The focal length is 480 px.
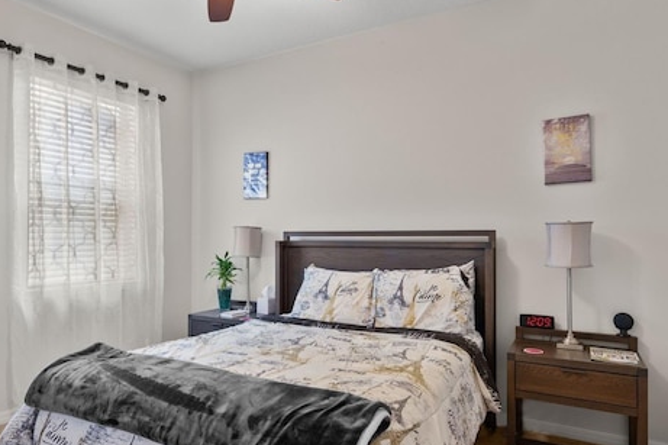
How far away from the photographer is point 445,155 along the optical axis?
335cm

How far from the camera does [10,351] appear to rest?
299 centimetres

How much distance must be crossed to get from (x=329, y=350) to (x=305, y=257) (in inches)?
55.0

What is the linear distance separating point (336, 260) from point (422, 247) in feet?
2.17

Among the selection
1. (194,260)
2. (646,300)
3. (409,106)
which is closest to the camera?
(646,300)

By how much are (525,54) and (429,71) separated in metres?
0.60

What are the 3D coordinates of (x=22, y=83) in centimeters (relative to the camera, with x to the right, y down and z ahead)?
(-204, -91, 310)

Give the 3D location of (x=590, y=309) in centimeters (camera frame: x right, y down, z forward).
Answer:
(149, 51, 287)

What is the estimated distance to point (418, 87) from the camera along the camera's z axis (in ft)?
11.4

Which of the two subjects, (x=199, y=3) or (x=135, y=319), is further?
(x=135, y=319)

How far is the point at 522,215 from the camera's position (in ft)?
10.1

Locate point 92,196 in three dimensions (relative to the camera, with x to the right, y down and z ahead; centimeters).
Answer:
(-179, -19, 347)

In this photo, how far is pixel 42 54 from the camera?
3.22 meters

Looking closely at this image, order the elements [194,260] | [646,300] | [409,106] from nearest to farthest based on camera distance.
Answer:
1. [646,300]
2. [409,106]
3. [194,260]

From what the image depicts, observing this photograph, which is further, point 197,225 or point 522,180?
point 197,225

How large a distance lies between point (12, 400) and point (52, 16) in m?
2.62

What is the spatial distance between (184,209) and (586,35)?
329 centimetres

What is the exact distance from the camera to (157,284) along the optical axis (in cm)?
395

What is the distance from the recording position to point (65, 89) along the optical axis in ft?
10.9

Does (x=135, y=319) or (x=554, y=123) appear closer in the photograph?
(x=554, y=123)

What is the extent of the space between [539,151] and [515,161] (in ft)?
0.49

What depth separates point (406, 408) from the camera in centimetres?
168

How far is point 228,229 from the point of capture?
425 cm
